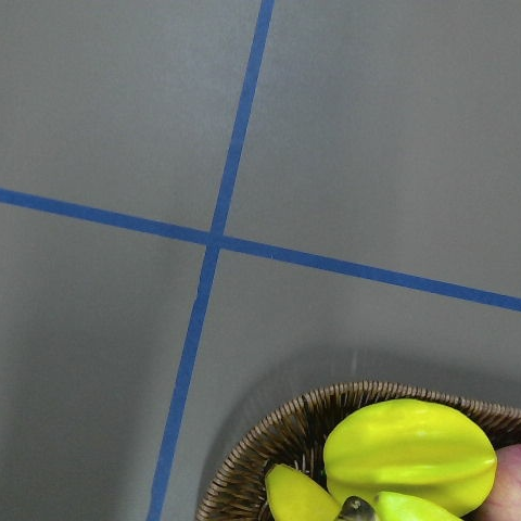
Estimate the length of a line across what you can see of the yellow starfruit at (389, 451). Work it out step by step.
Real size ≈ 10.1 cm
Opposite edges: (324, 444), (495, 464)
Size in the image = √((495 − 324)² + (464 − 444)²) = 172 px
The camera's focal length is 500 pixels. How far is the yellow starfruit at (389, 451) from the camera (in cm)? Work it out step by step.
Distance from the camera = focal length × real size / size in the image = 500 × 10.1 / 172 = 29.4 cm
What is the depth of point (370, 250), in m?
0.378
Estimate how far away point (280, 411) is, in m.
0.317
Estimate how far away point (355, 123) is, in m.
0.392
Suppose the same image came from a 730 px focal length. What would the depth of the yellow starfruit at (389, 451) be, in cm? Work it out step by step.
Distance from the camera = focal length × real size / size in the image = 730 × 10.1 / 172 = 42.9 cm
